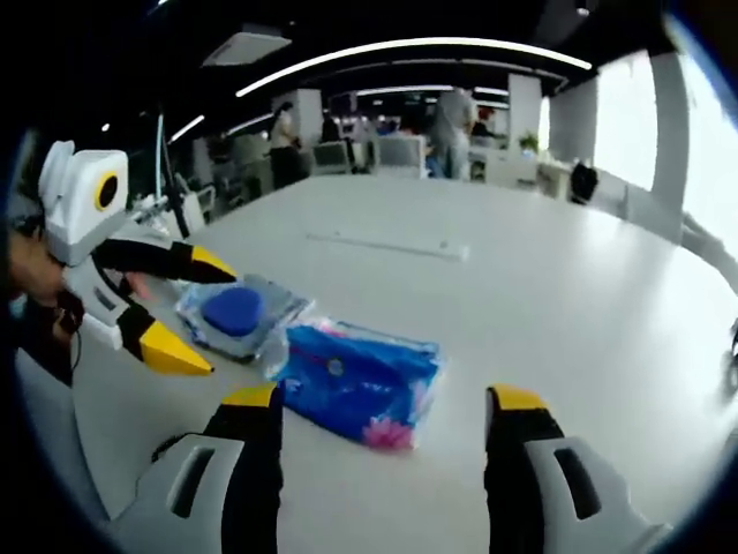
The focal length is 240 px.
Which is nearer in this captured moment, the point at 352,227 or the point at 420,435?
the point at 420,435

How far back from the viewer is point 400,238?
1.400ft

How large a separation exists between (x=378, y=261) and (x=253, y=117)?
6031 millimetres

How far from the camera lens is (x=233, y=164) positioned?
3.786 metres

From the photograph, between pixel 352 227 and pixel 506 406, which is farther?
pixel 352 227

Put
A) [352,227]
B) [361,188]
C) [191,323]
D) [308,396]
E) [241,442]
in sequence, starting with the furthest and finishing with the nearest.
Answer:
[361,188] → [352,227] → [191,323] → [308,396] → [241,442]

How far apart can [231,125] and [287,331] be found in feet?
19.627

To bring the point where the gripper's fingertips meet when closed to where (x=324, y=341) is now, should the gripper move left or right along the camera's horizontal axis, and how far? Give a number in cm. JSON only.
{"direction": "left", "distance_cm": 5.7}

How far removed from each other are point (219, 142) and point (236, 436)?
582.9 cm

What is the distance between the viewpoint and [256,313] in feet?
0.854

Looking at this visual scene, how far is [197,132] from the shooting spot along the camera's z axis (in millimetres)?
3340

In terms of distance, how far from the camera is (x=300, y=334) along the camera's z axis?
192 mm

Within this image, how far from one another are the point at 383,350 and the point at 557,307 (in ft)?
0.773

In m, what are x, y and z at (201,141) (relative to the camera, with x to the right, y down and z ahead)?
(-3.757, -2.920, 3.456)

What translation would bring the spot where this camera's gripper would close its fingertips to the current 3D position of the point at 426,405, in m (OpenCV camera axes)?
(0.020, 0.030, 0.022)

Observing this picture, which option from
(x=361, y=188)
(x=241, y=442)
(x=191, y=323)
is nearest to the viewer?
(x=241, y=442)

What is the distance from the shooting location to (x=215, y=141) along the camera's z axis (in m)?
3.676

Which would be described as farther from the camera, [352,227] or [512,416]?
[352,227]

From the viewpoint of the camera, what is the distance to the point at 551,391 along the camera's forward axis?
16.5 centimetres

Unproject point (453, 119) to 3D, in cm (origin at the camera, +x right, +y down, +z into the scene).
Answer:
(72.9, -160.7, 197.6)

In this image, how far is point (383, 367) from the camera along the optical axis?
0.179 m

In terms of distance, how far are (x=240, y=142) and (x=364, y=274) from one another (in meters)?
5.563

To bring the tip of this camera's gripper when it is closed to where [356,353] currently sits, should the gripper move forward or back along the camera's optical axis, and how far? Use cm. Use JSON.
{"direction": "forward", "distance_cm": 6.0}

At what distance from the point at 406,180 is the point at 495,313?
0.700m

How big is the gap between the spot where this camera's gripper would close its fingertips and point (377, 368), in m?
0.056

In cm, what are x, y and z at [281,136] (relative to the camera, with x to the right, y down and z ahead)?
(-138.5, -202.3, 280.6)

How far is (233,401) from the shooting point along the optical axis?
7.9 cm
